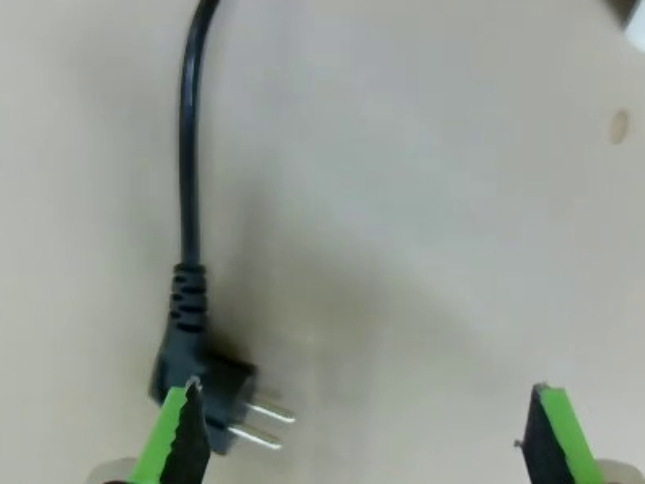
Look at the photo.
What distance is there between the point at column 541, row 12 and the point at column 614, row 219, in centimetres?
It's about 9.6 centimetres.

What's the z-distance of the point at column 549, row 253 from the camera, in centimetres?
I'd say 23.7 centimetres.

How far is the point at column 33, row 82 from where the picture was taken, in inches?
I'd say 8.2 inches.

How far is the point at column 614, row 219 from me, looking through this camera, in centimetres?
Roughly 23.9 centimetres.

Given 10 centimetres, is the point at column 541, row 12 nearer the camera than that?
No

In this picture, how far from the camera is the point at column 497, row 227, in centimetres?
The point at column 497, row 227 sits about 23.4 centimetres away.

